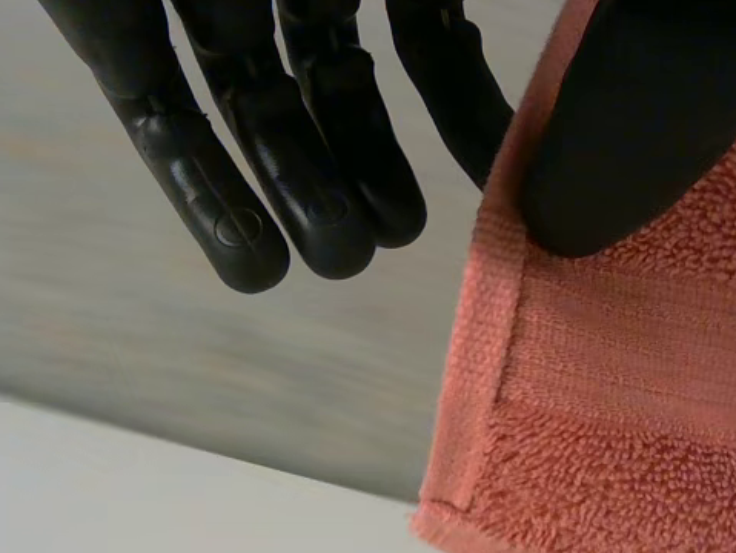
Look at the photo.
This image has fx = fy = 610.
Operator: distance camera point (x=426, y=277)
Use centimeters. Answer in JSON.
Robot: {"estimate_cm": 50.5}
Operator: what is distance of point (x=283, y=495) to the camera
Use centimeters. Answer in JSON.
Robot: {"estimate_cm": 51.7}
Operator: Camera-to-point (x=97, y=139) range? Use centimeters. Answer in JSON.
Robot: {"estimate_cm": 44.7}
